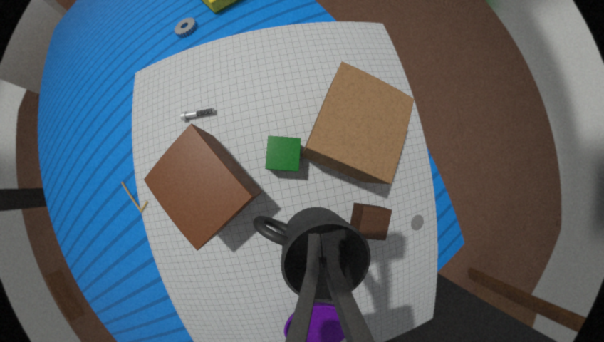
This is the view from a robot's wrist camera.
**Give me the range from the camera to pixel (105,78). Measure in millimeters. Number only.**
226

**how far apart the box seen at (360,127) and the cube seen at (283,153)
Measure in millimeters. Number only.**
85

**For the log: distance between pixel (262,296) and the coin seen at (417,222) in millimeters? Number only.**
247

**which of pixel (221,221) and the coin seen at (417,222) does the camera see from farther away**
coin seen at (417,222)

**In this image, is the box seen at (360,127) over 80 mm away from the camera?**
Yes.

